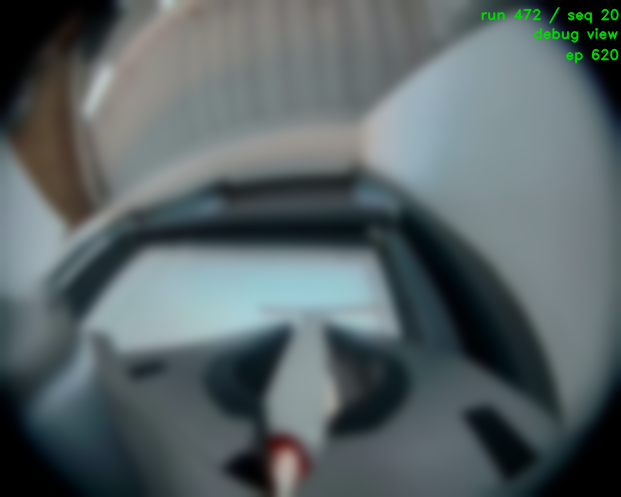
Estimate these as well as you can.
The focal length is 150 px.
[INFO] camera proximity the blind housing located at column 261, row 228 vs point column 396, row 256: point column 396, row 256
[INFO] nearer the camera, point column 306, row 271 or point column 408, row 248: point column 408, row 248
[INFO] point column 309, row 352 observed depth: 0.096 m
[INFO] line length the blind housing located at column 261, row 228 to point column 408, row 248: 0.228 m
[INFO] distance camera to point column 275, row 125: 0.786 m
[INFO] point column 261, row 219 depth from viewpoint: 0.243 m
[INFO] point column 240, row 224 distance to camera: 0.250 m
